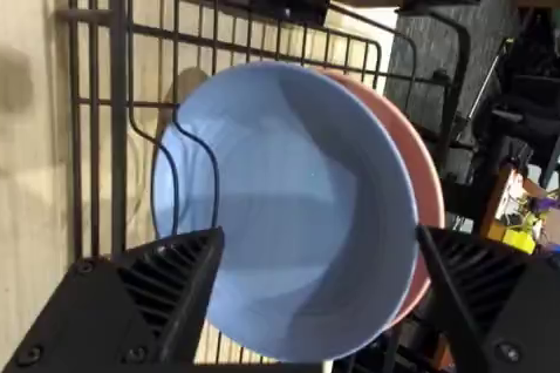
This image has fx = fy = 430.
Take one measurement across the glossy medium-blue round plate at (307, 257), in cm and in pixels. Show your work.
Actual size: about 16.6 cm
Edges: (281, 64), (326, 358)
Apparent size = sqrt((326 - 281)^2 + (358 - 64)^2) = 297 px
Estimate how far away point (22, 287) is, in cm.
24.3
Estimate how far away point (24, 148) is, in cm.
22.2
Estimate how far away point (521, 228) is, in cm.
160.8
